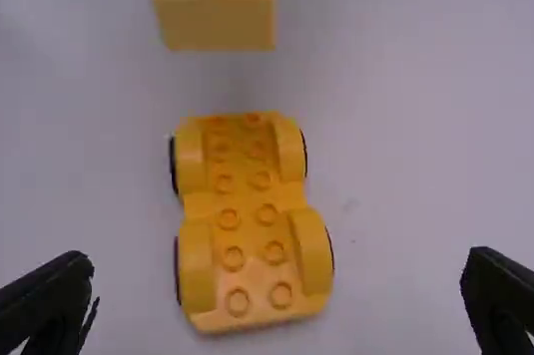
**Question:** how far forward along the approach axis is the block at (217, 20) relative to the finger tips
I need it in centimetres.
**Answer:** 3.6 cm

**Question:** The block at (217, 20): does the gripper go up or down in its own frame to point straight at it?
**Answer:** up

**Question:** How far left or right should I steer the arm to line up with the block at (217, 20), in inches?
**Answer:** 0.7 in left

